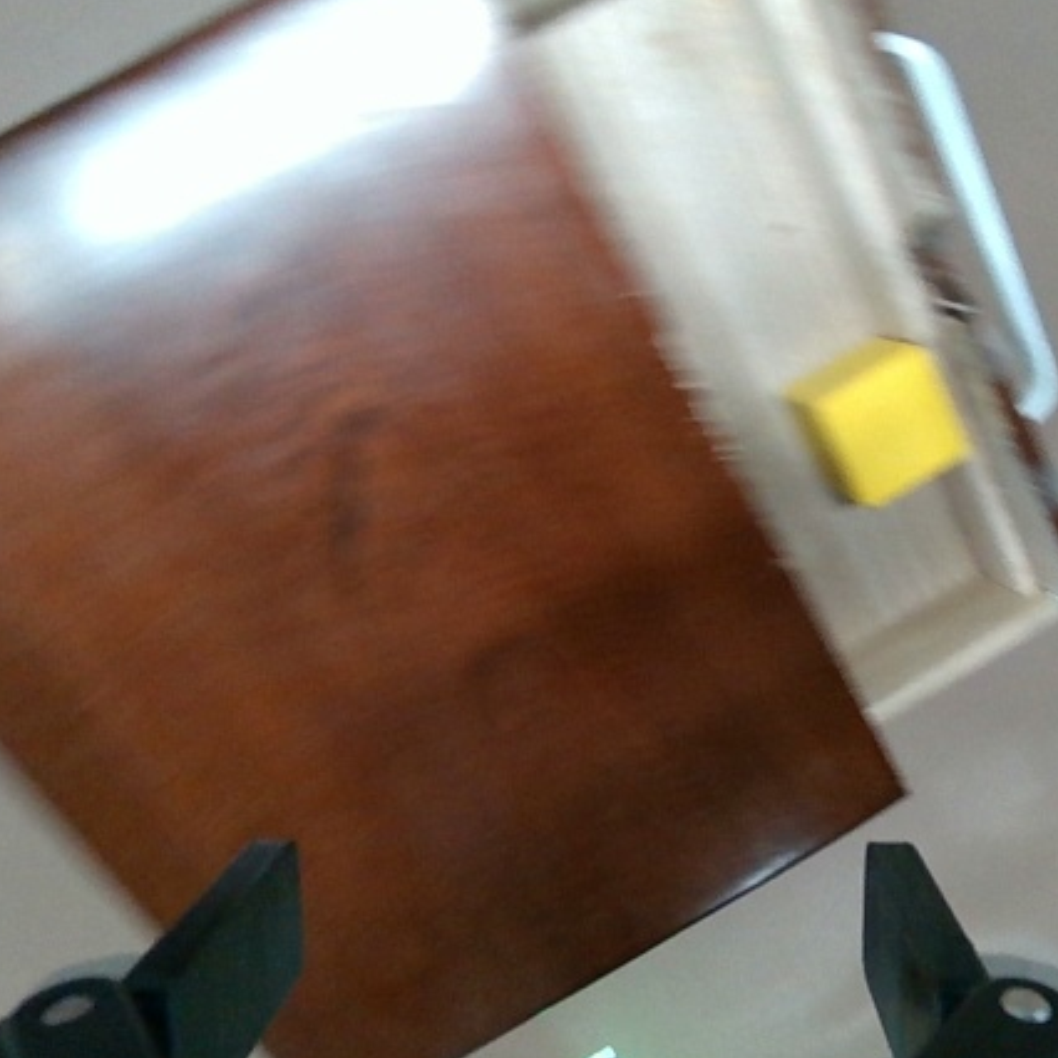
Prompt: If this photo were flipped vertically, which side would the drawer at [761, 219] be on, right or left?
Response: right

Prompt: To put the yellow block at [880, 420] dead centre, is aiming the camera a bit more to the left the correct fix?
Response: no

